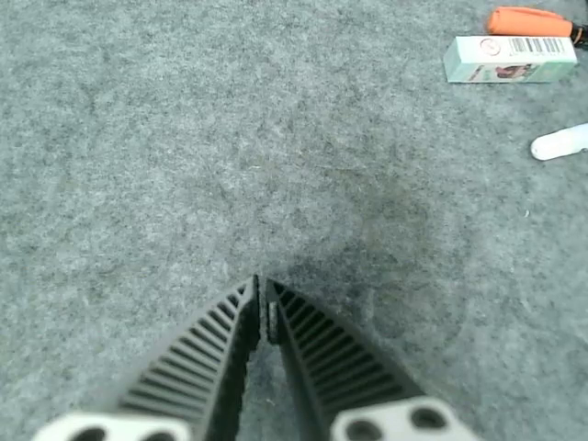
### Find the distance between the spot at pixel (510, 42) and the camera. Round it.
about 8 inches

### Depth reading at the spot at pixel (435, 155)? Round it.
about 8 inches

### Does the spot at pixel (470, 182) appear closer to the camera than the spot at pixel (118, 404) in this picture?
no

### Along the viewing direction, how far away is the spot at pixel (20, 193)? Round it.
about 7 inches

### How far back from the lens is the spot at pixel (16, 98)? Round it.
about 7 inches

### Estimate the camera's range to the spot at pixel (43, 410). Round it.
about 6 inches

### Taking depth into account, what's the distance between the spot at pixel (16, 98) and the spot at pixel (510, 42)? Round it.
about 9 inches

### Find the distance between the spot at pixel (435, 155) and the spot at pixel (43, 410). Round it.
about 7 inches

